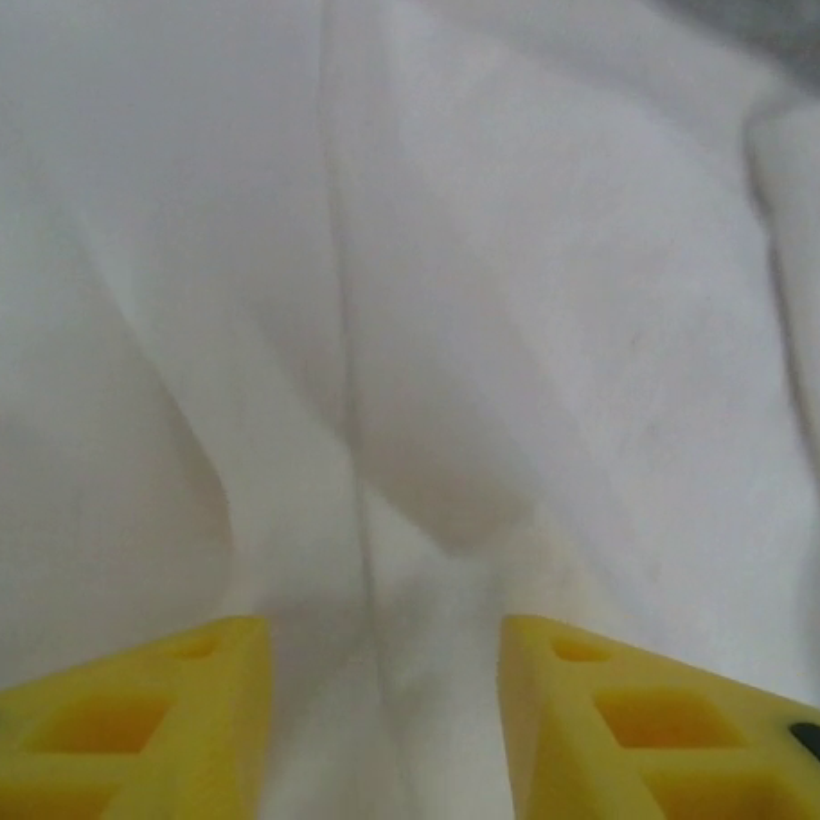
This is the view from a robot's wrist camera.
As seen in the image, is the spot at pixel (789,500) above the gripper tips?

yes

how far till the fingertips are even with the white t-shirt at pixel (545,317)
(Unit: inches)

2 inches

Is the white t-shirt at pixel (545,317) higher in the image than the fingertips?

yes

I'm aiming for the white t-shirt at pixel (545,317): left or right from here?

right

